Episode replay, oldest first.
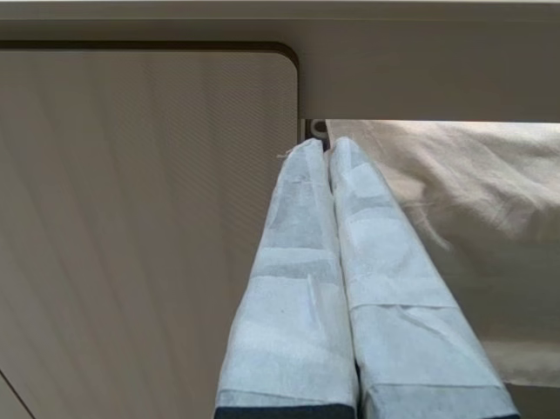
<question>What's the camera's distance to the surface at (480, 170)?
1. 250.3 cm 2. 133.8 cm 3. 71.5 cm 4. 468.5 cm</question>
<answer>3</answer>
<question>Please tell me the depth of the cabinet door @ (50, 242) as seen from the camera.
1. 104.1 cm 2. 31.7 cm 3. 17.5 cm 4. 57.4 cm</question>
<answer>4</answer>
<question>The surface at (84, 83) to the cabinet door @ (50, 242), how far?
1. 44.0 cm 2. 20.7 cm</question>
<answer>2</answer>
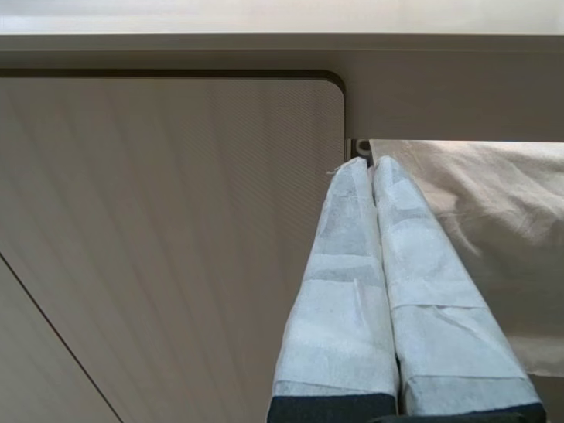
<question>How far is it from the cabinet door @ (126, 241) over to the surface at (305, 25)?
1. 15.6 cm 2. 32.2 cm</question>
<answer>2</answer>
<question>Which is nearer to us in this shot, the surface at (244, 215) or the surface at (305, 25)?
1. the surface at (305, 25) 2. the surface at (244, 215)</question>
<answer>1</answer>
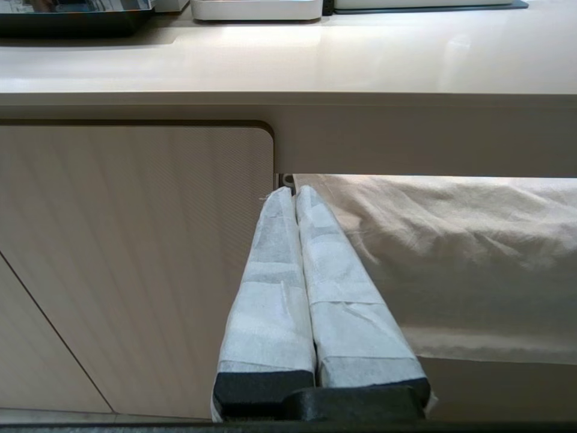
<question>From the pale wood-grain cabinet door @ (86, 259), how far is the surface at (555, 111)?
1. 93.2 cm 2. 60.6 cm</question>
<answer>2</answer>
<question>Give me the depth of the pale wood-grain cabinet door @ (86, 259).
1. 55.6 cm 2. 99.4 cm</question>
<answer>1</answer>
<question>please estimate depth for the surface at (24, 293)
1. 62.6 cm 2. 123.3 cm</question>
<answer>1</answer>
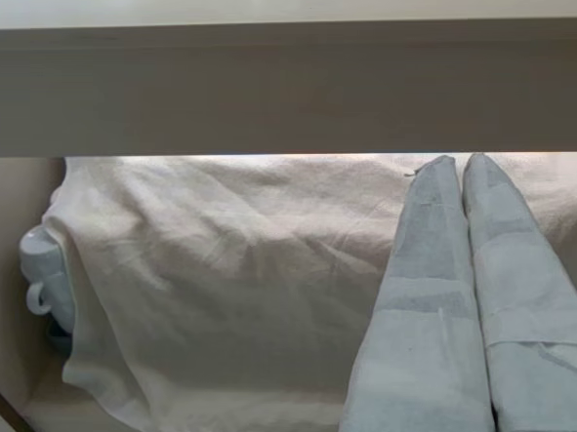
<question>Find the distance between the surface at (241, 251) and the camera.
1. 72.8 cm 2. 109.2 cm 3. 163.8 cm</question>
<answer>1</answer>
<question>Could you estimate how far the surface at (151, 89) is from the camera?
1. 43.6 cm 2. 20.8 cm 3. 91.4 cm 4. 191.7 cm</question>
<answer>1</answer>
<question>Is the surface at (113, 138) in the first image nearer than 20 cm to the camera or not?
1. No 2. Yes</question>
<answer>1</answer>
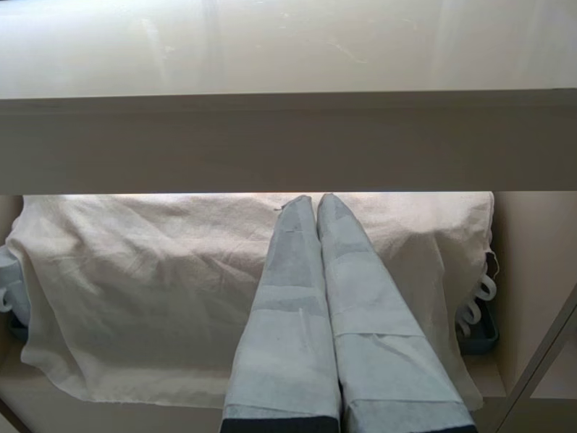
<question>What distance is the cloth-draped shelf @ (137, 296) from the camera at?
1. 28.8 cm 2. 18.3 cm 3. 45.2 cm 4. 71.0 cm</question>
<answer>4</answer>
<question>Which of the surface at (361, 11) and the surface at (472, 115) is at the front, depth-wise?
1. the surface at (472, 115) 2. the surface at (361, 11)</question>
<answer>1</answer>
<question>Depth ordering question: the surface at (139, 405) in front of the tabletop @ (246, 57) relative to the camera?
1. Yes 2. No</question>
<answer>2</answer>
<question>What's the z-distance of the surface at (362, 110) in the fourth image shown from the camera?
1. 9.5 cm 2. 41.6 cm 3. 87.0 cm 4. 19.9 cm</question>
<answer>2</answer>
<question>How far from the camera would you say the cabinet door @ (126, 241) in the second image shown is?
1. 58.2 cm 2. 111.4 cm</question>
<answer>1</answer>
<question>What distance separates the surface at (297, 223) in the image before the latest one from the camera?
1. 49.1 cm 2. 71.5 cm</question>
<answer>2</answer>
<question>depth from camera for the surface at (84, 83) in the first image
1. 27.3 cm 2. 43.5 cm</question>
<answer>2</answer>
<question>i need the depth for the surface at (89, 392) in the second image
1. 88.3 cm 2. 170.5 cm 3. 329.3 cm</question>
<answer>1</answer>
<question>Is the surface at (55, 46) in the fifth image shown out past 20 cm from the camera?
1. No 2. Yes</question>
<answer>2</answer>
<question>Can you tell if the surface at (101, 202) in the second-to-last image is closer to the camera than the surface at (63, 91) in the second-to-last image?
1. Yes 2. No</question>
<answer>2</answer>
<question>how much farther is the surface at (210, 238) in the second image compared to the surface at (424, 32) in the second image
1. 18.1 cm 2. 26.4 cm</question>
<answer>1</answer>
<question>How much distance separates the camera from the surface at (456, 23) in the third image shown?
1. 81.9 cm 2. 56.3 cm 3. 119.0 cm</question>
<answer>2</answer>
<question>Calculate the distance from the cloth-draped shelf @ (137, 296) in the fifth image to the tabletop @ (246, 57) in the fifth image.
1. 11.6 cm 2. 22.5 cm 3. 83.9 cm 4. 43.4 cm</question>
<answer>4</answer>
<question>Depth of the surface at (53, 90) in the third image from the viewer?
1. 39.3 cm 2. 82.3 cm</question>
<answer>1</answer>
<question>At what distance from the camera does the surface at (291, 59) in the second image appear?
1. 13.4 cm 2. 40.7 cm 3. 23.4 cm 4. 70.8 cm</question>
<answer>2</answer>
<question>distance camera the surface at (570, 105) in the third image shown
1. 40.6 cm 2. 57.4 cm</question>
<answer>1</answer>
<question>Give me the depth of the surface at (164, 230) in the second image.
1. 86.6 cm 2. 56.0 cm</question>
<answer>2</answer>
